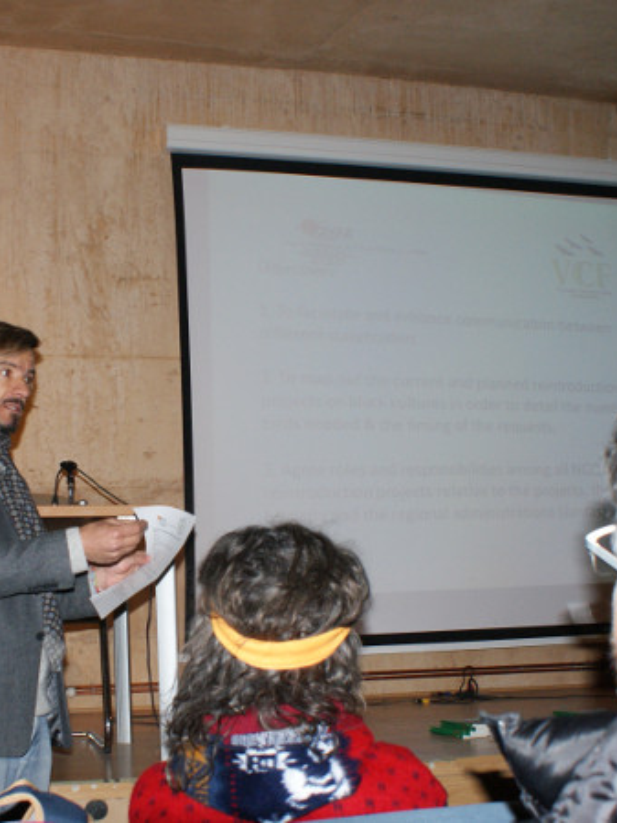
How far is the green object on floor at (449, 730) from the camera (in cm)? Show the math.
Edge pixels: (430, 728), (474, 731)
True span ≈ 14.7 cm
Span in pixels = √((474 − 430)² + (731 − 728)²) = 44 px
Focal length ≈ 950 px
Distance from the camera = focal length × true span ÷ span in pixels = 950 × 14.7 ÷ 44 = 317.4 cm
